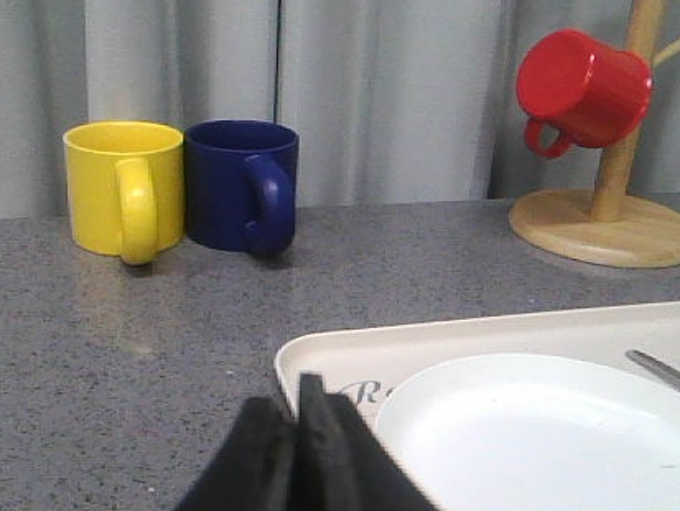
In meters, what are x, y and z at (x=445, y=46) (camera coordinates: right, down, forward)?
(0.087, -0.173, 0.682)

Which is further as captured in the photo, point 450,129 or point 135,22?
point 450,129

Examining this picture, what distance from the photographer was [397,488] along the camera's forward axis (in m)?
0.09

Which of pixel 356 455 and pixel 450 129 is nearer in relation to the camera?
pixel 356 455

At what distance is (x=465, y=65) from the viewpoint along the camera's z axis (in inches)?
27.22

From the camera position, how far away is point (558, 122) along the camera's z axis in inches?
23.15

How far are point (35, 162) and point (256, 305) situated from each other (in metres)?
0.24

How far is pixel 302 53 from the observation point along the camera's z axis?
0.65 m

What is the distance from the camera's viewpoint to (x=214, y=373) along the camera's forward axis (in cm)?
45.4

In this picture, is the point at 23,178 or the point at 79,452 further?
the point at 23,178

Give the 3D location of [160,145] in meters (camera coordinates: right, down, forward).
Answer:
(-0.138, -0.084, 0.614)

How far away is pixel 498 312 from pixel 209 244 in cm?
22.1

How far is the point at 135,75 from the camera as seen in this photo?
0.63m

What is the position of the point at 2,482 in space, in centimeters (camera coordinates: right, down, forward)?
(-15.3, 10.2, 35.8)

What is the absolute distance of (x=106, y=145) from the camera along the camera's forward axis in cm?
62.0

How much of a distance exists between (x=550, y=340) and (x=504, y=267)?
0.11 meters

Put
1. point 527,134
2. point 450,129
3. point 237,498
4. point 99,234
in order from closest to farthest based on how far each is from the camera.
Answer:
point 237,498 < point 99,234 < point 527,134 < point 450,129

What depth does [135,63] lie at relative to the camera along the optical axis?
0.63m

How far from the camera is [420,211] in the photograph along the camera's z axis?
71.5cm

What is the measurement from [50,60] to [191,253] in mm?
196

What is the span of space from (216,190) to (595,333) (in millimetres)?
278

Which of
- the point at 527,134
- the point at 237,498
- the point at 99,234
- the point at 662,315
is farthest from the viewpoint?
the point at 527,134

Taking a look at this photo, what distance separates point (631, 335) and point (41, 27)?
1.588 ft
